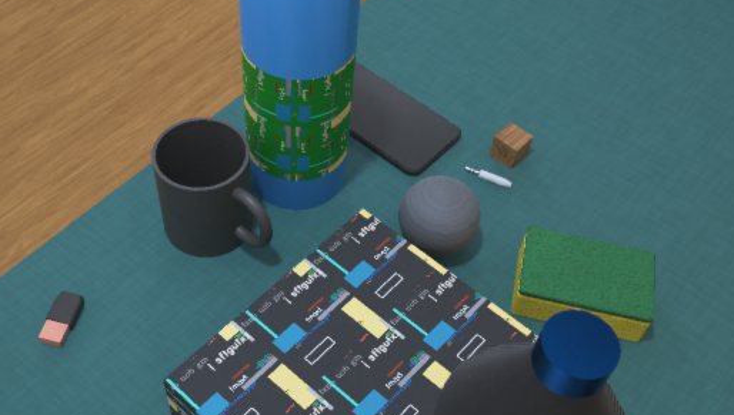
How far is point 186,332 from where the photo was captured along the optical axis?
2.205ft

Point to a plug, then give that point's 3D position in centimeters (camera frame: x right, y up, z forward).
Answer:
(62, 318), at (-23.6, -8.6, 65.8)

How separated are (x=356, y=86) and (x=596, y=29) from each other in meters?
0.274

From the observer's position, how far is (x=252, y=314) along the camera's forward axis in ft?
2.026

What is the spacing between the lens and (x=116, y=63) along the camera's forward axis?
1.751 meters

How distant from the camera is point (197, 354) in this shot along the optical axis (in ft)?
1.950

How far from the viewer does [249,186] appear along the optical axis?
692 millimetres

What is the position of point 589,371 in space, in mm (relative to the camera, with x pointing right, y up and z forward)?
(82, -61, 327)

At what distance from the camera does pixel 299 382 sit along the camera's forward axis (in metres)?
0.587

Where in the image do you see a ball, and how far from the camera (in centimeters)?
(439, 216), 68.8 centimeters

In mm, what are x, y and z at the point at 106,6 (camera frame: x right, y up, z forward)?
(-564, 436, 1857)

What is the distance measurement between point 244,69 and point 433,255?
0.215 metres

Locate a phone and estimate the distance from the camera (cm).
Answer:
(397, 124), 81.6 cm

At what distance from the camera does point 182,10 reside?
6.118 feet

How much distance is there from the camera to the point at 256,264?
28.23 inches
